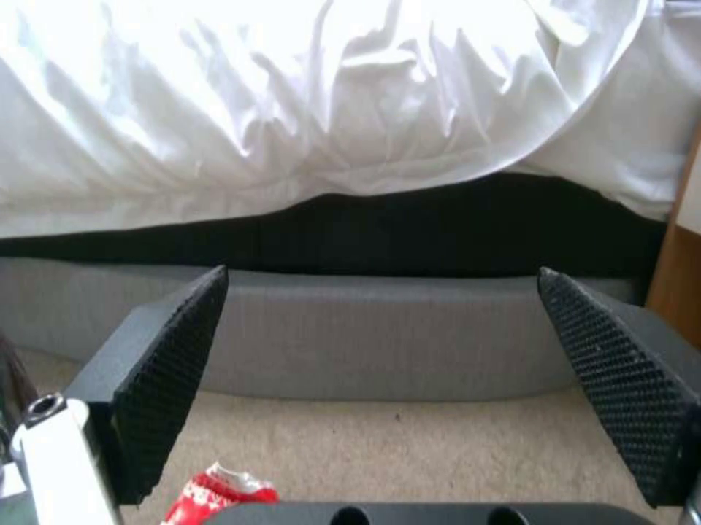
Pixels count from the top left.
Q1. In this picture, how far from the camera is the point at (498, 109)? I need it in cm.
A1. ~42.8 cm

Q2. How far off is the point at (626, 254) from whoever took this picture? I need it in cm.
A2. ~59.2 cm

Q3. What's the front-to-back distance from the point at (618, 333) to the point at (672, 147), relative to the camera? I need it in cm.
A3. ~43.6 cm

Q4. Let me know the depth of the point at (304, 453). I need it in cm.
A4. ~57.1 cm

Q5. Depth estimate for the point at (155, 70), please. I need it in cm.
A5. ~39.4 cm

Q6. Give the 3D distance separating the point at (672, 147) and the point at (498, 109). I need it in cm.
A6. ~31.3 cm

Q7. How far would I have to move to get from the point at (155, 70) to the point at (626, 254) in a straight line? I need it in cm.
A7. ~72.3 cm

